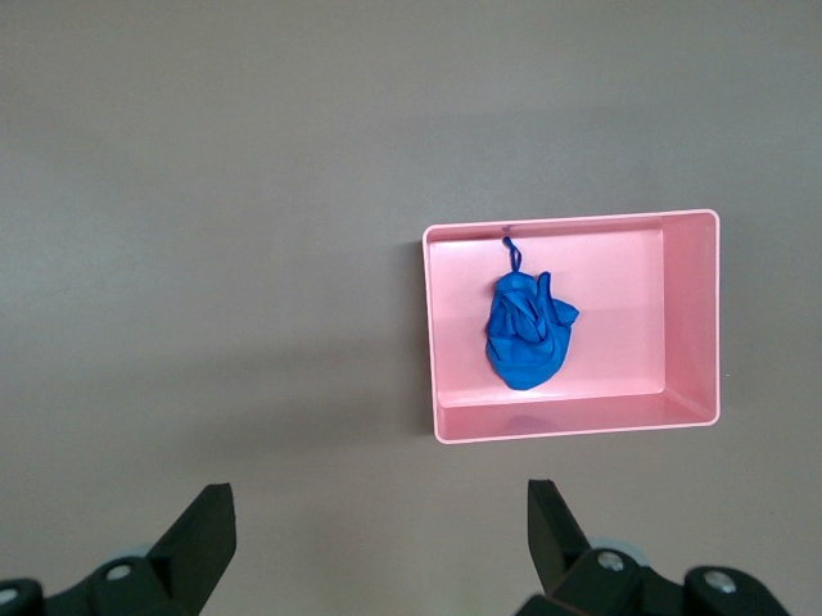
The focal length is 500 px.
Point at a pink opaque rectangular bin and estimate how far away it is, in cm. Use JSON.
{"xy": [637, 272], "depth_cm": 63.0}
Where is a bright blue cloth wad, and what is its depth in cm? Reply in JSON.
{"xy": [529, 324], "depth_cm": 58.5}
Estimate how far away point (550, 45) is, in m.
0.60
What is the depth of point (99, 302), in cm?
62.6
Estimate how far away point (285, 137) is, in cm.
60.8
